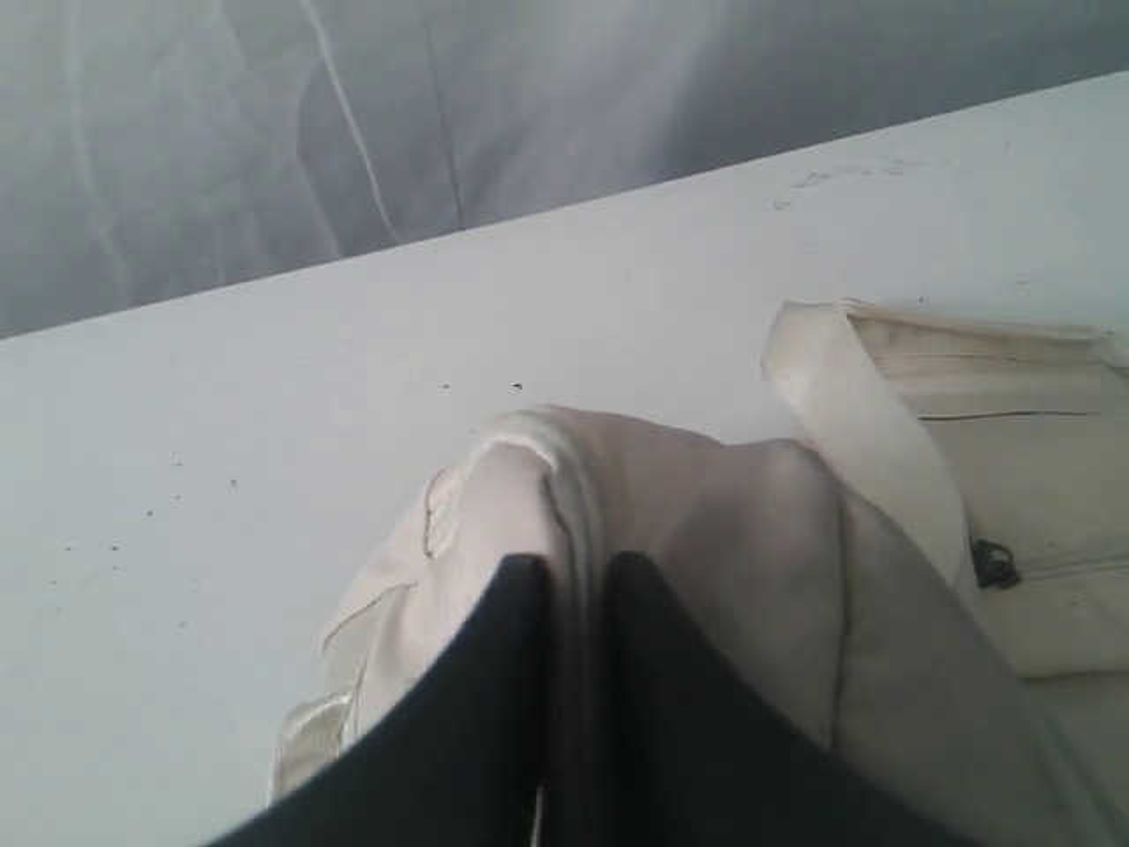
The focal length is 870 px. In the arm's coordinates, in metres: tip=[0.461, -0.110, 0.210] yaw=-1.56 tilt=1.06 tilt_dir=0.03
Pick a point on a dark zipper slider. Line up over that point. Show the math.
Dark zipper slider: pixel (994, 563)
Where the gripper would land: (574, 616)
Error right in the picture ≈ 0.140 m
Error up in the picture ≈ 0.092 m
Picture right, in the arm's axes = (cos(yaw), sin(yaw)) = (cos(-1.56), sin(-1.56)) = (0.011, -1.000)
Picture up, in the arm's axes = (-sin(yaw), cos(yaw)) = (1.000, 0.011)
Move = error right × picture right + error up × picture up = 0.140 × (0.011, -1.000) + 0.092 × (1.000, 0.011) = (0.094, -0.139) m
Target = tip + move = (0.461, -0.110) + (0.094, -0.139) = (0.555, -0.249) m
Distance to move = √(0.094² + (-0.139)²) = 0.168 m
Lined up before the move (within 0.02 m)? 0.168 ≥ 0.02, so no
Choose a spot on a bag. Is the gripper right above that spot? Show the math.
Bag: pixel (981, 433)
Where the gripper would land: (574, 616)
Error right in the picture ≈ 0.152 m
Error up in the picture ≈ 0.145 m
Picture right, in the arm's axes = (cos(yaw), sin(yaw)) = (cos(-1.56), sin(-1.56)) = (0.011, -1.000)
Picture up, in the arm's axes = (-sin(yaw), cos(yaw)) = (1.000, 0.011)
Move = error right × picture right + error up × picture up = 0.152 × (0.011, -1.000) + 0.145 × (1.000, 0.011) = (0.147, -0.150) m
Target = tip + move = (0.461, -0.110) + (0.147, -0.150) = (0.608, -0.260) m
Distance to move = √(0.147² + (-0.150)²) = 0.210 m
Lined up (within 0.02 m)? 0.210 ≥ 0.02, so no
